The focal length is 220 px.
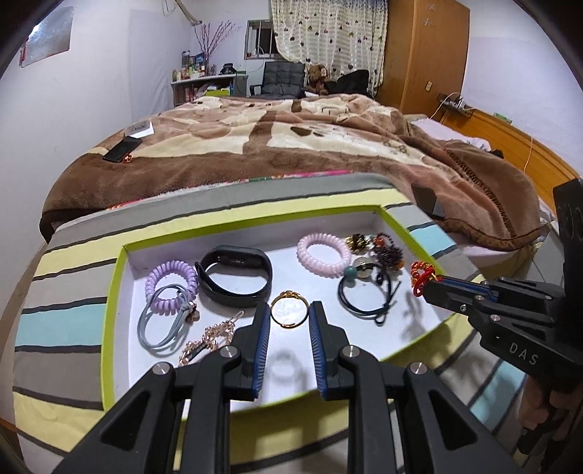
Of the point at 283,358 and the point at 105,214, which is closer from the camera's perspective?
the point at 283,358

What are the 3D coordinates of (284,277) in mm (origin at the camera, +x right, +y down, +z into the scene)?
(-4, 23, 197)

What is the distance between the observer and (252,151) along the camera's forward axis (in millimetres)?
571

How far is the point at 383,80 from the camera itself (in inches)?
65.43

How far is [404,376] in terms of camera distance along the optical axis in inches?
2.53

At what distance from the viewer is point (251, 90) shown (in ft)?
6.28

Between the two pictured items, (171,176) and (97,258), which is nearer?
(97,258)

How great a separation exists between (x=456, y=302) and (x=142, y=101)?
2.29 m

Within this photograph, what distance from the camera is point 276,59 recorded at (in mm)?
1771

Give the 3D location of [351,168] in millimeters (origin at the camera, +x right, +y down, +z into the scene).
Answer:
(161, -212, 536)

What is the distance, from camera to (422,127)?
1163 mm

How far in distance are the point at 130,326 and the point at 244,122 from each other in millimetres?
815

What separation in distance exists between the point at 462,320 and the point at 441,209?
0.41 m

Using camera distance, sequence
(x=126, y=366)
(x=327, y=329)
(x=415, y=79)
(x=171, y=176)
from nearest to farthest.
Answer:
(x=327, y=329) → (x=126, y=366) → (x=171, y=176) → (x=415, y=79)

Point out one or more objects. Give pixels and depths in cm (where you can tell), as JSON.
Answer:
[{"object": "rose-gold chain", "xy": [208, 339]}, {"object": "purple coil tie", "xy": [171, 283]}, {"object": "pink coil tie", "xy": [323, 253]}, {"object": "lime-green tray", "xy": [114, 292], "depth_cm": 13.6}, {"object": "brown blanket", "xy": [292, 146], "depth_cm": 62.8}, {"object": "gold ring", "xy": [289, 294]}]

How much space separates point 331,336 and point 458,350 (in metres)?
0.16

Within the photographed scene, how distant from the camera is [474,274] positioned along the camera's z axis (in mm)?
215

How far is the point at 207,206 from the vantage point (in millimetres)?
262
